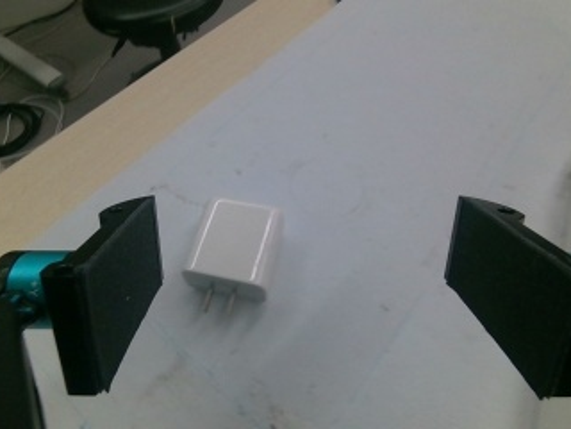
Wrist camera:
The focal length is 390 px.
Is the spot at pixel (107, 79) or is the spot at pixel (548, 42) the farther one from the camera?
the spot at pixel (107, 79)
Is the spot at pixel (354, 185) or is the spot at pixel (298, 52) the farther one from the camera?
the spot at pixel (298, 52)
Is the spot at pixel (163, 331) or is the spot at pixel (425, 36) the farther one from the camera?
the spot at pixel (425, 36)
How far off is the spot at pixel (222, 74) from whoever took this picture?
0.336m
